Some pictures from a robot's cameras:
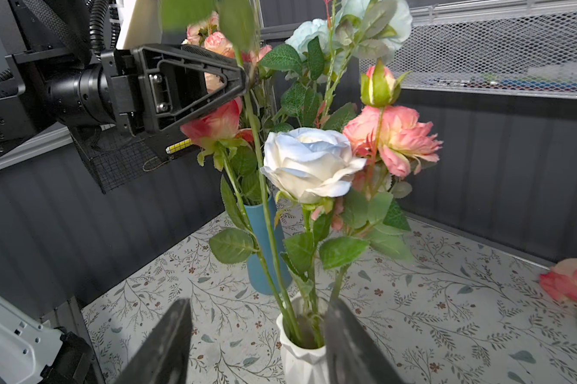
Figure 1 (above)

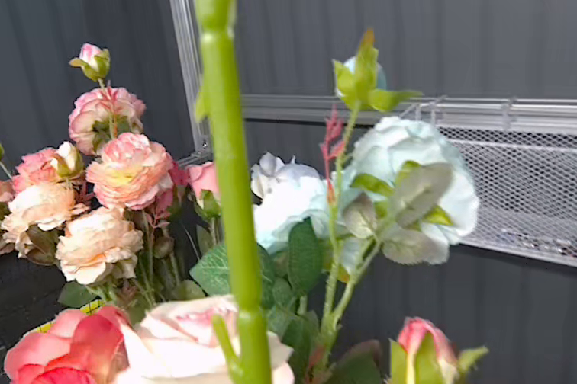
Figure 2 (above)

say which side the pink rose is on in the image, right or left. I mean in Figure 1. right
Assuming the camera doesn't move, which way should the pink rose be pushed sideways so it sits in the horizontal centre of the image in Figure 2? right
